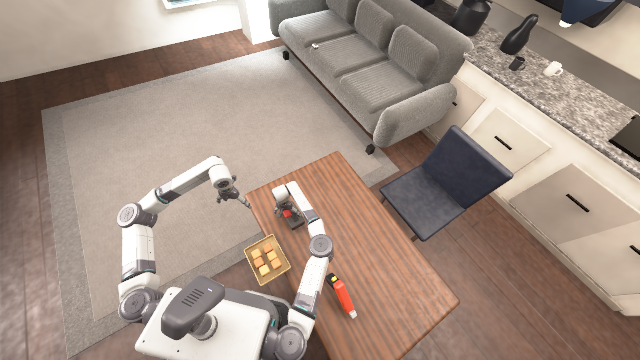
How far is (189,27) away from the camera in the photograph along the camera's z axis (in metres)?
3.49

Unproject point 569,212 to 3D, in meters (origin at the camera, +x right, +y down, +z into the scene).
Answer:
(2.128, 0.277, 2.014)

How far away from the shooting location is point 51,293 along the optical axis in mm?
1799

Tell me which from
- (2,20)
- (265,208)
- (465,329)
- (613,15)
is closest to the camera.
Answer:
(265,208)

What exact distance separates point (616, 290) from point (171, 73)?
5.21 meters

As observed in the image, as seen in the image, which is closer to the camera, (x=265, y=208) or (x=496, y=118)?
(x=265, y=208)

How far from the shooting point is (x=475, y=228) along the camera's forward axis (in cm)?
235.5

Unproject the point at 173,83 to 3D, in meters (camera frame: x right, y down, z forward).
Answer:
(-1.898, -1.250, 3.059)

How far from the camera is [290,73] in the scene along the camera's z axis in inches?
131.88

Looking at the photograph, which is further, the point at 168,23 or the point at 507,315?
the point at 168,23

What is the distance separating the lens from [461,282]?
6.812ft

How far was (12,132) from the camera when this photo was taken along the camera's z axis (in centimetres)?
251.1

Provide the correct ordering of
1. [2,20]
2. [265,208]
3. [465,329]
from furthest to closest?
[2,20] > [465,329] > [265,208]

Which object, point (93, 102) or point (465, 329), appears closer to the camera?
point (465, 329)

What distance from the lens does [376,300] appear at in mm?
1248

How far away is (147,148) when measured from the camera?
2515 millimetres

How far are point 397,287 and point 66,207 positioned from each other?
2.85 metres

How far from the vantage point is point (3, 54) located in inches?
106.68

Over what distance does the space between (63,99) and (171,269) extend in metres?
2.64

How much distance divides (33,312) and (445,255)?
10.849ft

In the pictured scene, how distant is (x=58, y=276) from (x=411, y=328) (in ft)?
8.56

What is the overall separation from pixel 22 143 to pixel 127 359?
2.53 metres

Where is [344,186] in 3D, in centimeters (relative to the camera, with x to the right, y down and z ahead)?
(16.5, 4.4, 159.2)
